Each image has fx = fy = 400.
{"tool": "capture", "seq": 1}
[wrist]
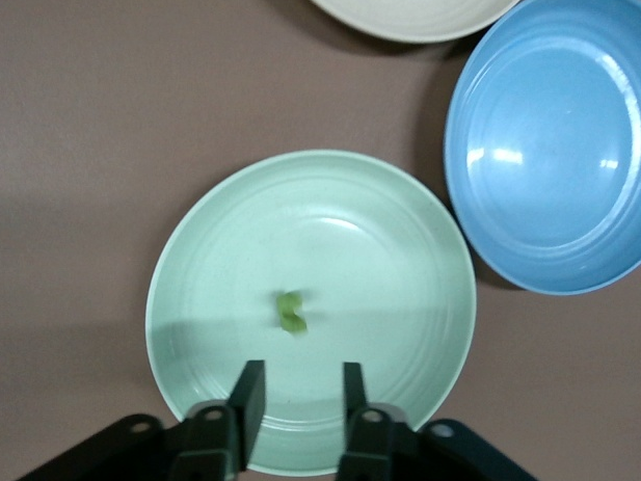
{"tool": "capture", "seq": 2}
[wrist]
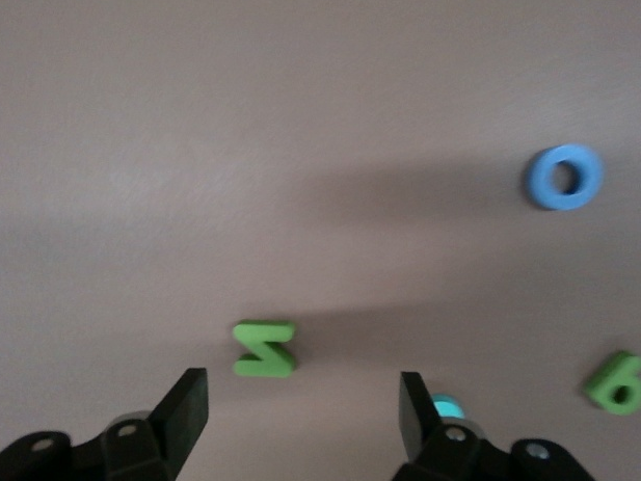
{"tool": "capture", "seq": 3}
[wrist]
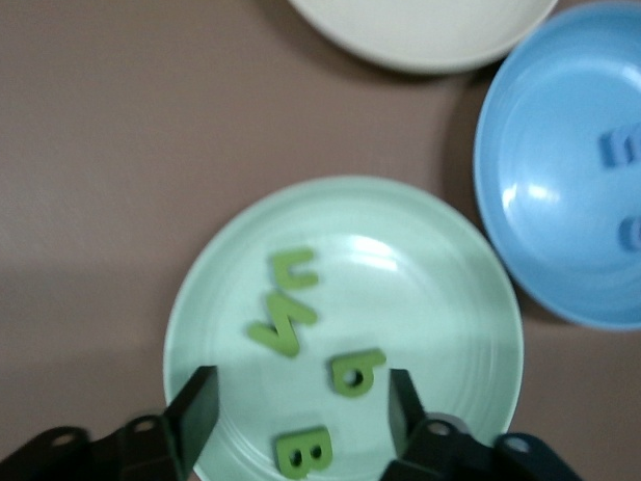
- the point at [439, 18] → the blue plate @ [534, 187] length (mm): 118
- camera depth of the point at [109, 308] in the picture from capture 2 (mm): 225
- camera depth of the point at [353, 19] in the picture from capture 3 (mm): 228
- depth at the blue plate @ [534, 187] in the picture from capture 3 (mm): 245
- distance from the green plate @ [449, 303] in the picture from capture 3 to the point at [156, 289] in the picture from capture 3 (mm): 167
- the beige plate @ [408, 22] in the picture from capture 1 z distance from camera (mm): 236
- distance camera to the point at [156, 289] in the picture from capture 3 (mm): 224
